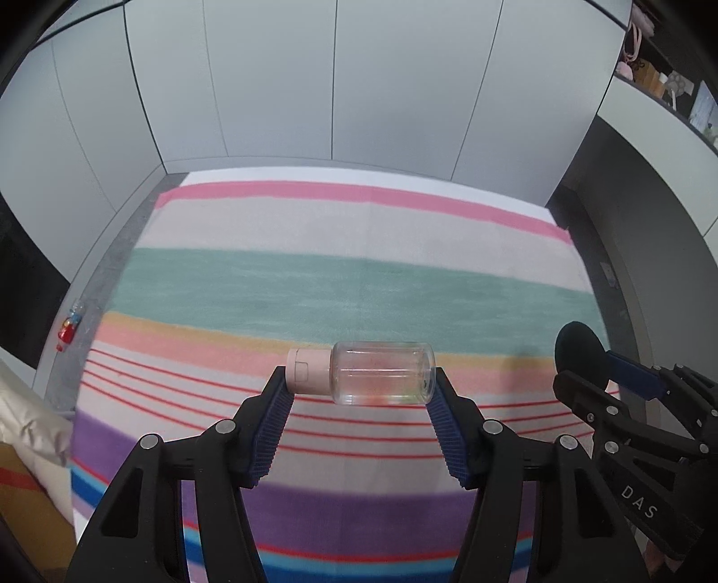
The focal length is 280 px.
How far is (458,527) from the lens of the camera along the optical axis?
0.14 metres

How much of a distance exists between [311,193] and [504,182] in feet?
3.10

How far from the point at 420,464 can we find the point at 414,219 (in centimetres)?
23.8

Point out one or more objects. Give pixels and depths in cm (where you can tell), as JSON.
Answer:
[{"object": "pale pink cap", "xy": [308, 372], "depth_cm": 10.7}, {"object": "cardboard box", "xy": [26, 488]}, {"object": "striped cloth", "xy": [350, 287], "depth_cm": 23.6}]

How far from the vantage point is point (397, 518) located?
145mm

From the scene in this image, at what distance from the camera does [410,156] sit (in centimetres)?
90.8

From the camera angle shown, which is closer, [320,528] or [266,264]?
[320,528]

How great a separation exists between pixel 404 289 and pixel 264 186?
21.2 centimetres

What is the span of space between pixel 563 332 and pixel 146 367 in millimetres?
316

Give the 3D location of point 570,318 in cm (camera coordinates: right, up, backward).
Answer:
(23.5, -1.6, -23.6)

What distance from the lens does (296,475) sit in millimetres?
158

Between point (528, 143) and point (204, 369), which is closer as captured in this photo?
point (204, 369)

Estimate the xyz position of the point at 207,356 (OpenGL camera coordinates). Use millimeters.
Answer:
(-120, -43, -194)

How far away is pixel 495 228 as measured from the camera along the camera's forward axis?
291mm

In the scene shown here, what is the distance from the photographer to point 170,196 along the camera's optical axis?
0.29 m

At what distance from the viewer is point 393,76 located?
648 millimetres

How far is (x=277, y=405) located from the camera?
3.70 inches

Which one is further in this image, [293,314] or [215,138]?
[215,138]
